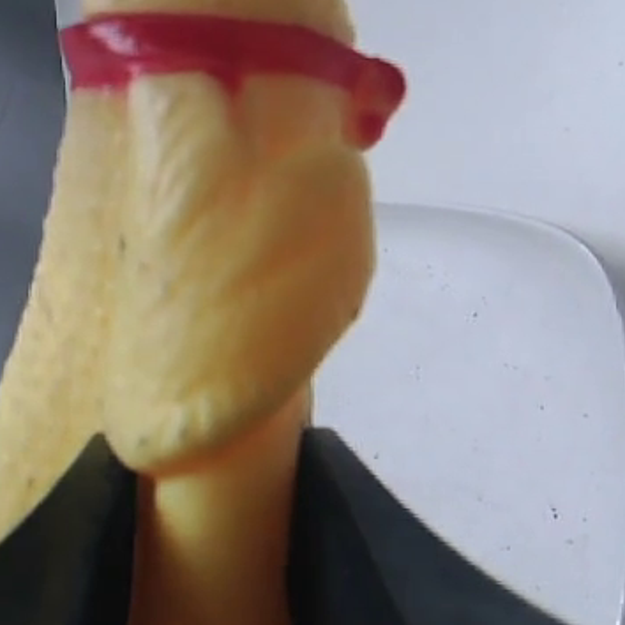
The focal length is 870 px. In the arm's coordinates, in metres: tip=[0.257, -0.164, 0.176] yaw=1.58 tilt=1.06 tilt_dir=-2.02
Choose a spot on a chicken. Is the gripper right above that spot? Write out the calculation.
Chicken: pixel (207, 258)
Spot straight below the gripper: right of the image
Gap right in the image ≈ 0.013 m, after correcting for the viewing angle (in raw pixels, the point is left of the landing spot)
Gap up in the image ≈ 0.036 m
Image right, in the arm's axes = (cos(yaw), sin(yaw)) = (cos(1.58), sin(1.58)) = (-0.009, 1.000)
Image up, in the arm's axes = (-sin(yaw), cos(yaw)) = (-1.000, -0.009)
Move = gap right × image right + gap up × image up = 0.013 × (-0.009, 1.000) + 0.036 × (-1.000, -0.009) = (-0.036, 0.013) m
Target = tip + move = (0.257, -0.164) + (-0.036, 0.013) = (0.221, -0.151) m
Distance to move = √((-0.036)² + 0.013²) = 0.038 m
Lined up (within 0.02 m)? 0.038 ≥ 0.02, so no
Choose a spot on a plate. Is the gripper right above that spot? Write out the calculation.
Plate: pixel (479, 384)
Spot straight below the gripper: right of the image
Gap right in the image ≈ -0.121 m
Gap up in the image ≈ 0.008 m
Image right, in the arm's axes = (cos(yaw), sin(yaw)) = (cos(1.58), sin(1.58)) = (-0.009, 1.000)
Image up, in the arm's axes = (-sin(yaw), cos(yaw)) = (-1.000, -0.009)
Move = gap right × image right + gap up × image up = -0.121 × (-0.009, 1.000) + 0.008 × (-1.000, -0.009) = (-0.007, -0.121) m
Target = tip + move = (0.257, -0.164) + (-0.007, -0.121) = (0.250, -0.285) m
Distance to move = √((-0.007)² + (-0.121)²) = 0.121 m
Lined up (within 0.02 m)? 0.121 ≥ 0.02, so no
